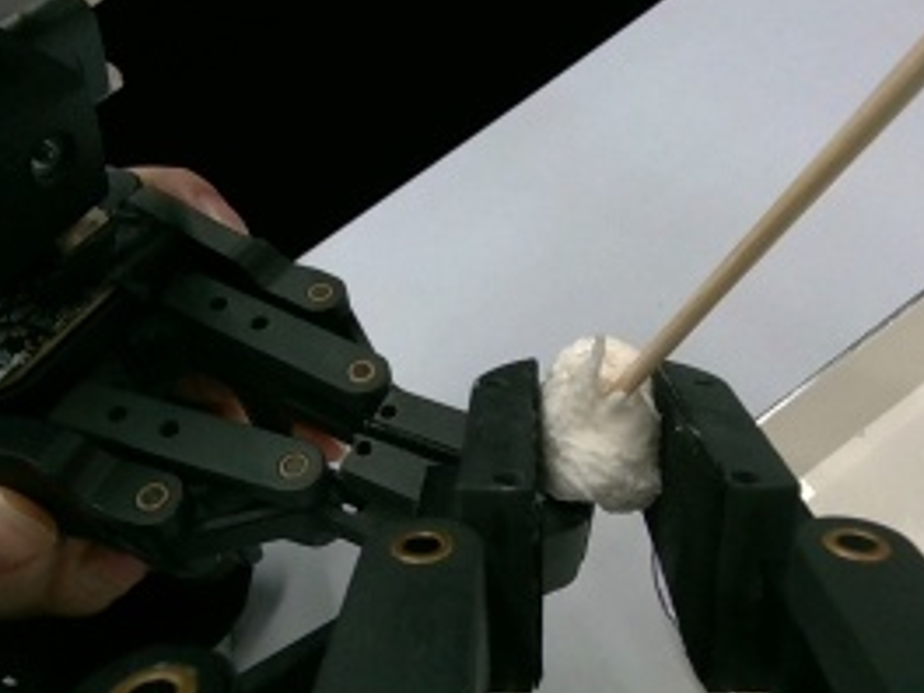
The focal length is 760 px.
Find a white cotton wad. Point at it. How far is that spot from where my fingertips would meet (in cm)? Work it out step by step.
Where the fingertips would meet: at (590, 421), depth ≈ 11.2 cm
White cotton wad: at (600, 425), depth ≈ 9.1 cm
Forward = object depth - fingertip depth = 9.1 - 11.2 = -2.1 cm
Right of the fingertips ≈ 0.0 cm
Down from the fingertips ≈ -0.1 cm
Distance = √(forward² + right² + down²) = √((-2.1)² + 0.0² + (-0.1)²) = 2.1 cm
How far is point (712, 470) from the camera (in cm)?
7.7
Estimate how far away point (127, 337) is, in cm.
14.1
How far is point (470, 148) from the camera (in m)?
0.459
